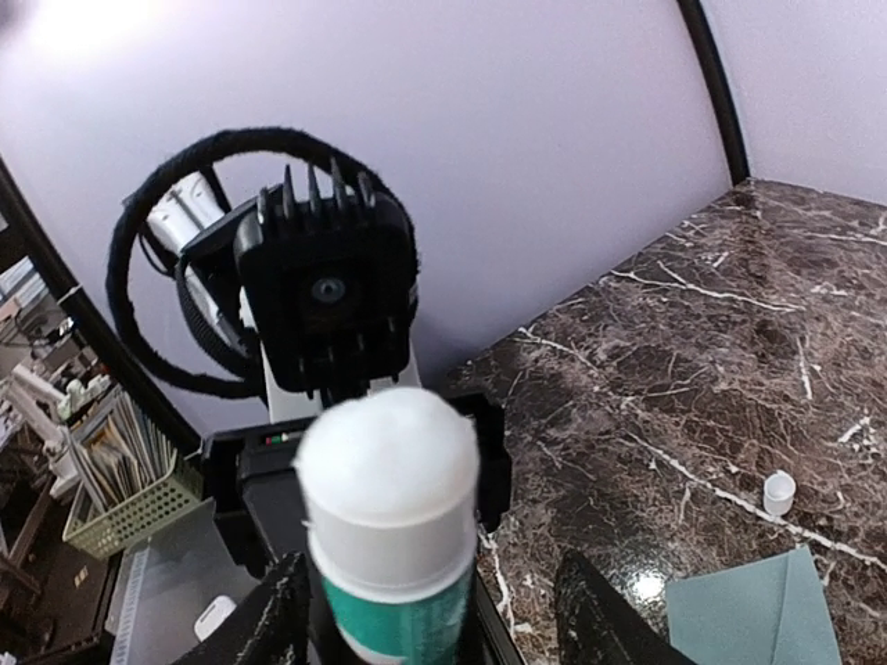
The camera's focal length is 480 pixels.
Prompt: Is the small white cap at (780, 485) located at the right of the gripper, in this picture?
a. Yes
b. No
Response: a

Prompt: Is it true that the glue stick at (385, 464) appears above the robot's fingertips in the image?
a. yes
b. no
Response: a

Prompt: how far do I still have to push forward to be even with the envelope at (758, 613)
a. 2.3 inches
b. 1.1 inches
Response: a

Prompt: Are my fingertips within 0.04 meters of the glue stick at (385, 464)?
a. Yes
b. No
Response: b

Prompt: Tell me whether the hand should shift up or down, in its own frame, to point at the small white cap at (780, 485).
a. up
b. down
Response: b

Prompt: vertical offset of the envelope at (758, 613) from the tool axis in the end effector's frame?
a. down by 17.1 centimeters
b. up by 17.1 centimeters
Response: a

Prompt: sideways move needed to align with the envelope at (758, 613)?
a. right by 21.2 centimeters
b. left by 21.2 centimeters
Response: a

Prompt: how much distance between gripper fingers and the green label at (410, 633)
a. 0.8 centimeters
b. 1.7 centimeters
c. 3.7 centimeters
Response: c

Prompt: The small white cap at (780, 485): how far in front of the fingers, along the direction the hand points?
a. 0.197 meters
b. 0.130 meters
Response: b

